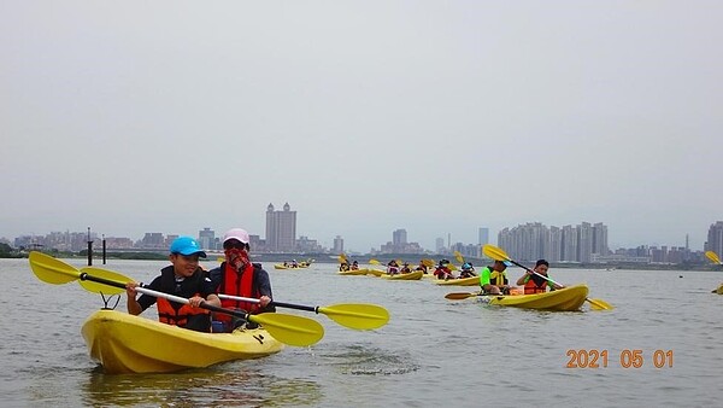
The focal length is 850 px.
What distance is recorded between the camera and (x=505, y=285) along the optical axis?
69.6ft

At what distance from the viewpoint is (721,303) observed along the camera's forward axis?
2705 cm

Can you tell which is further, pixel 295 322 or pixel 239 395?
pixel 295 322

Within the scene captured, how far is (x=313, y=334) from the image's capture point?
9.63 meters

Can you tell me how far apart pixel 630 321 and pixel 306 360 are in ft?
31.2

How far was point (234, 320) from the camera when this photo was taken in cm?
1060

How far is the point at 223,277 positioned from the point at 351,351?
242 centimetres

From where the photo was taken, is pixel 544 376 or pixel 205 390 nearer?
pixel 205 390

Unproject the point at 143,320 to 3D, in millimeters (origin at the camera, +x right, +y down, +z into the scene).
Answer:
(-2144, 1146, 8398)

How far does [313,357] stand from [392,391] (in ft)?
8.87

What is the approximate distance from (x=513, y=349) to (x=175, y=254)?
573 cm

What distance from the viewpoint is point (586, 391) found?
8680 mm

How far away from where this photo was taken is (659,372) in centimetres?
1028

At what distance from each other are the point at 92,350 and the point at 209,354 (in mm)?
1221

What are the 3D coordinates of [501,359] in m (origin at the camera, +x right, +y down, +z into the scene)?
(1.87, 2.06, 11.34)

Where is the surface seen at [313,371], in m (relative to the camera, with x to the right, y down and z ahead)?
(-0.55, 1.93, 9.88)

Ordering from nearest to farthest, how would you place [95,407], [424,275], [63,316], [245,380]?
[95,407] < [245,380] < [63,316] < [424,275]

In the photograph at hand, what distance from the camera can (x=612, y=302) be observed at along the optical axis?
26141 millimetres

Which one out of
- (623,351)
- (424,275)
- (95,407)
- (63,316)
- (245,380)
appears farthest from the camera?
(424,275)

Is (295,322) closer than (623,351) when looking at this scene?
Yes

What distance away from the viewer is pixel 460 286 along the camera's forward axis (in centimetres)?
3394

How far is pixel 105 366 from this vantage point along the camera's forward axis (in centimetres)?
870

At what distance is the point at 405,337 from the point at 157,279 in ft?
19.4
